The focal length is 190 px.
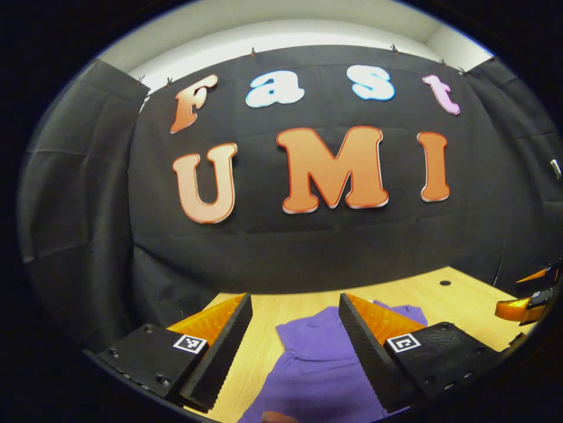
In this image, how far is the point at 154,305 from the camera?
0.73 m

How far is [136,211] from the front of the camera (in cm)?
78.3

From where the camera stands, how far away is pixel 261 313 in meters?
0.61

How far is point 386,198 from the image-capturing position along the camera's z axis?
23.30 inches

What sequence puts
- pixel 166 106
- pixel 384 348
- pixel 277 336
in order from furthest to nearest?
1. pixel 166 106
2. pixel 277 336
3. pixel 384 348

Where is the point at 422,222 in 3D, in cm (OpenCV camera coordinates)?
(55.4, 4.5, 58.8)

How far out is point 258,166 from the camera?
66.0 cm

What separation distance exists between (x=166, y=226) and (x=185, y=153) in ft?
1.26

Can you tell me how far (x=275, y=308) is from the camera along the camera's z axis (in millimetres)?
638

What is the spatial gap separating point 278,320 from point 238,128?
0.81 metres

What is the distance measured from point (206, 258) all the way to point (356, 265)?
0.63m

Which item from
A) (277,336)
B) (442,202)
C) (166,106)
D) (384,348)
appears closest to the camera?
(384,348)

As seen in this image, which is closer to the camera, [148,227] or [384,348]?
[384,348]

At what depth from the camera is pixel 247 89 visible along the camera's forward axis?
635 mm

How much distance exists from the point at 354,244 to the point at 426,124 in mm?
658

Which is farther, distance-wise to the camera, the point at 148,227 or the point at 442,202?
the point at 148,227

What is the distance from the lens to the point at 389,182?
23.21 inches

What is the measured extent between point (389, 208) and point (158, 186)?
0.99 meters

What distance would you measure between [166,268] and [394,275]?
1083 millimetres

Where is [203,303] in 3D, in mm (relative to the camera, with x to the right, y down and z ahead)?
(-404, 520, 788)

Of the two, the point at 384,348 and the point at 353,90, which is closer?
the point at 384,348

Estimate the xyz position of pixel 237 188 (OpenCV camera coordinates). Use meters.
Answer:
(-0.164, -0.096, 0.683)

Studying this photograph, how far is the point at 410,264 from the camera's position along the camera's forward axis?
0.62 meters
